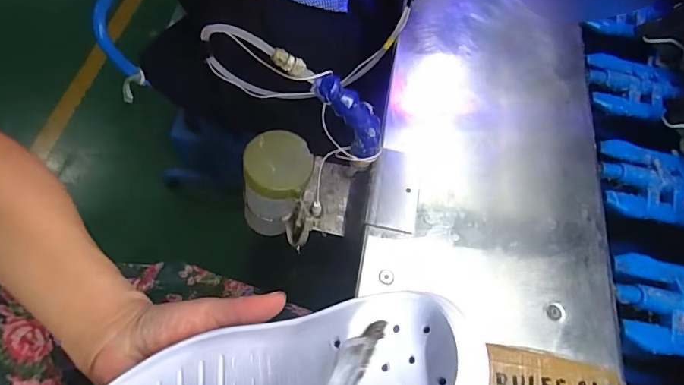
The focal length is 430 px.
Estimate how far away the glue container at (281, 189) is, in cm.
49.1
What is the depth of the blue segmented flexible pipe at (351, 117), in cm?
38.3
